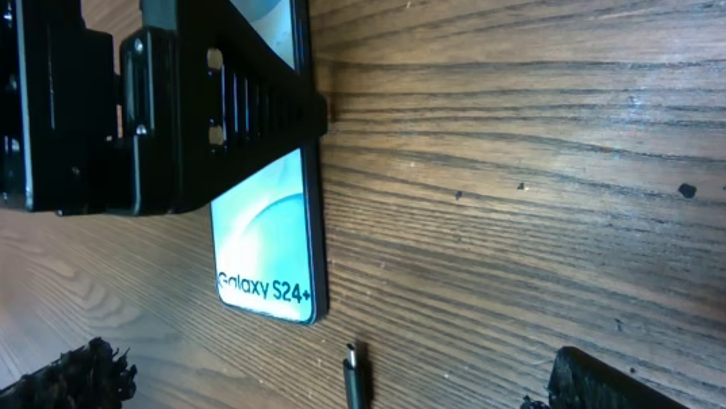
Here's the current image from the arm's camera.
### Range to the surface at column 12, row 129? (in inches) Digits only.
4.5

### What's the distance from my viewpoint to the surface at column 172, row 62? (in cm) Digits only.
10.9

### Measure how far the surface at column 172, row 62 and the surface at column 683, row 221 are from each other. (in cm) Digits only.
13.5

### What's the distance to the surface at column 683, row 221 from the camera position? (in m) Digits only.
0.113

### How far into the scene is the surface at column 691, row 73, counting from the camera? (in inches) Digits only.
4.3

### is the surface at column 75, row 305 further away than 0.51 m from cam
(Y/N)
N

